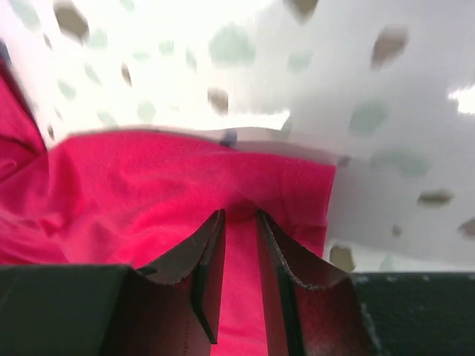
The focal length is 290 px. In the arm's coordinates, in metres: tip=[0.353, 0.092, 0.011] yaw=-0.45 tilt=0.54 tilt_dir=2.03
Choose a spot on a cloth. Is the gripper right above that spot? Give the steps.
Cloth: pixel (114, 196)
Spot straight below the gripper: (240, 217)
Offset right in the image ≈ -0.084 m
Offset up in the image ≈ -0.008 m (measured parallel to the ground, though from here the point appears above the landing spot)
Image right, in the arm's axes = (cos(yaw), sin(yaw)) = (cos(-0.45), sin(-0.45)) = (0.900, -0.435)
Image up, in the arm's axes = (-sin(yaw), cos(yaw)) = (0.435, 0.900)
Move = offset right * image right + offset up * image up = -0.084 * (0.900, -0.435) + (-0.008) * (0.435, 0.900) = (-0.079, 0.029) m
New position = tip + move = (0.353, 0.092) + (-0.079, 0.029) = (0.274, 0.121) m
Length of the move = sqrt((-0.079)^2 + 0.029^2) = 0.084 m
Lined up (within 0.02 m)? 0.084 >= 0.02, so no
